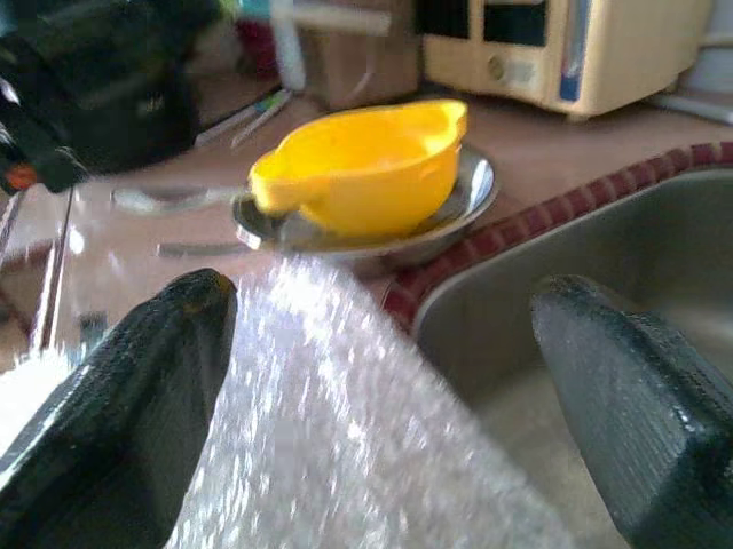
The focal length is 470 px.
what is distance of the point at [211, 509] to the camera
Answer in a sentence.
Seen from the camera, the point at [211, 509] lies at a depth of 13.7 centimeters.
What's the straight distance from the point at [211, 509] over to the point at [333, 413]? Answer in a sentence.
The real-world distance between the point at [211, 509] and the point at [333, 413] is approximately 4.8 centimeters.
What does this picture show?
It shows a gripper's view of a kitchen counter with a yellow bowl on a metal plate next to a sink.
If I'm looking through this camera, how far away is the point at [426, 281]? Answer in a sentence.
The z-distance from the camera to the point at [426, 281] is 25.9 centimeters.
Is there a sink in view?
Yes, there is a metal sink on the right.
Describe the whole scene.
A yellow bowl with handles sits on a shiny metal plate on a kitchen counter, beside a metal sink with a dark red tiled edge. Some utensils lie on the counter, and a cream-coloured appliance stands at the back. Two dark gripper fingers reach in from the bottom, with a bright, whitish, glossy area between them.
